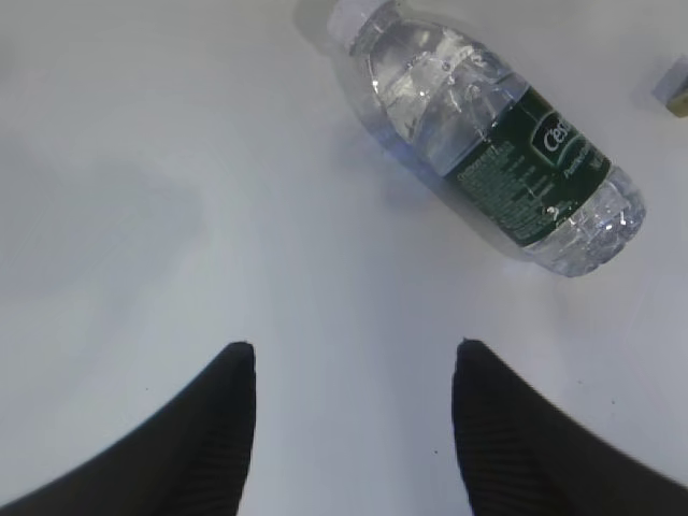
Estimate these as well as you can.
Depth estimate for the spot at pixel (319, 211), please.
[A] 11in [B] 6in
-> A
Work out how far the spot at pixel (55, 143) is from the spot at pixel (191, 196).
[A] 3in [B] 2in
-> A
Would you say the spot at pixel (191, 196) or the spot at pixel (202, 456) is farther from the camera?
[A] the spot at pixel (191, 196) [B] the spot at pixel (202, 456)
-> A
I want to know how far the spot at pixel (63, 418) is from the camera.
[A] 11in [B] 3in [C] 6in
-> A
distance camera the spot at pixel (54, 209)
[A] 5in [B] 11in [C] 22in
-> B
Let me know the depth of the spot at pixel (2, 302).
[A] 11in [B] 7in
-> A
